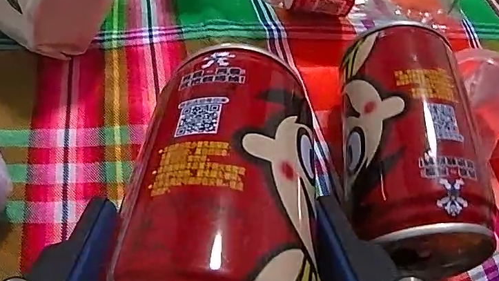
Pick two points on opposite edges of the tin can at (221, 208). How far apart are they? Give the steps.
Real span: about 4.5 cm
Endpoints: (131, 182), (312, 235)
Span in pixels = sqrt((312 - 131)^2 + (235 - 182)^2) = 189 px
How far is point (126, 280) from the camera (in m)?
0.079
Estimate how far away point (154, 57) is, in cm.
18.7
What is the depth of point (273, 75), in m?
0.121
